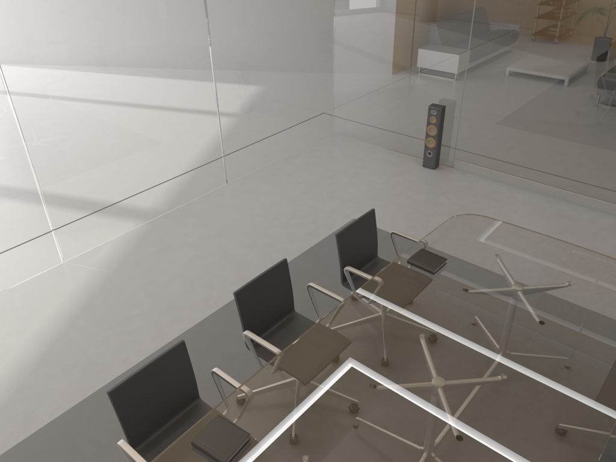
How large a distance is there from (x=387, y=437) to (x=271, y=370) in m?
0.63

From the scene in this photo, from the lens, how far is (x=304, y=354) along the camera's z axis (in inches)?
103

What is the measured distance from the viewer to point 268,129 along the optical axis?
600 cm

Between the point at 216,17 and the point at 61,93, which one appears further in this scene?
the point at 216,17

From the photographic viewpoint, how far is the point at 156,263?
179 inches

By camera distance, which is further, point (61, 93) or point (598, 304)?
point (61, 93)

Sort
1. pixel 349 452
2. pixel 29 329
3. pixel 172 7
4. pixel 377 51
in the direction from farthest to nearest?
pixel 377 51, pixel 172 7, pixel 29 329, pixel 349 452

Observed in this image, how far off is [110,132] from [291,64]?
7.51 feet

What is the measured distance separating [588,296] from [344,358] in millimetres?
1427

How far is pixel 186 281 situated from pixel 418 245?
1955 mm

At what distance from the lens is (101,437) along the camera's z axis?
3.08m

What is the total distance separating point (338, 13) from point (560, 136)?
9.25 ft

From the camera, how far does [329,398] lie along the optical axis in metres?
2.38

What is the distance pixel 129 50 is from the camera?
4407mm

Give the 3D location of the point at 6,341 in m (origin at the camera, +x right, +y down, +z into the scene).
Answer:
(-2.14, 0.78, 3.78)

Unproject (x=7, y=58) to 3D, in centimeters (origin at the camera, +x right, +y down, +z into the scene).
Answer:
(-210, -121, 373)

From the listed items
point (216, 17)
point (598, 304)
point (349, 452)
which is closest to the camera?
point (349, 452)

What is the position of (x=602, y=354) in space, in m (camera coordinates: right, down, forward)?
(1.42, 0.59, 2.56)

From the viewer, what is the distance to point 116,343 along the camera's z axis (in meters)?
3.74

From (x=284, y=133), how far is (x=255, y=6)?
4.79 ft

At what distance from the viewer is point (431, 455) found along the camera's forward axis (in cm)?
212

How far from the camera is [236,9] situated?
5101mm
